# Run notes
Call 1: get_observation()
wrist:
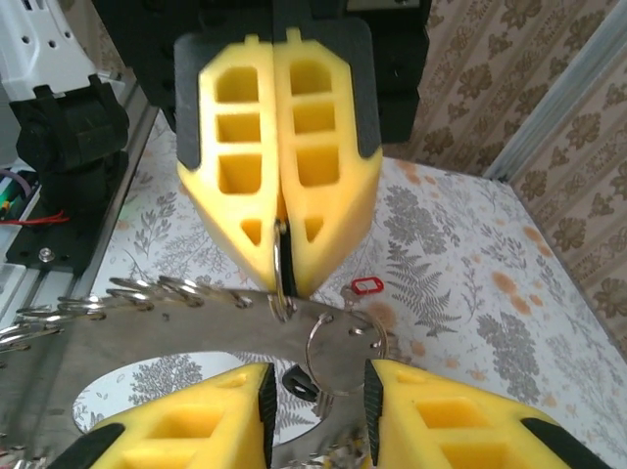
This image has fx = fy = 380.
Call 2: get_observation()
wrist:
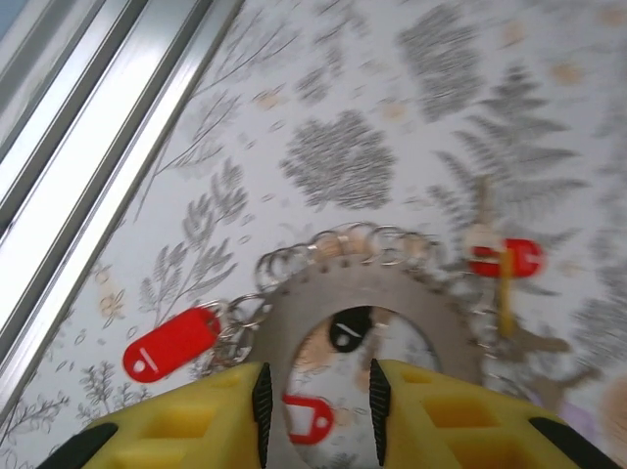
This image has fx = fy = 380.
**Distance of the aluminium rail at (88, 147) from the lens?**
The depth of the aluminium rail at (88, 147) is 19.1 cm.

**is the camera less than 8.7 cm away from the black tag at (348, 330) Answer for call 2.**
No

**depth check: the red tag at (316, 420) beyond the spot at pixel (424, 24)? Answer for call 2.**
No

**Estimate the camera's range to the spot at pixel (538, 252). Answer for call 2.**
The spot at pixel (538, 252) sits 22.6 cm from the camera.

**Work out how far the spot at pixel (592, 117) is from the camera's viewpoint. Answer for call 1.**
The estimated depth of the spot at pixel (592, 117) from the camera is 69.6 cm.

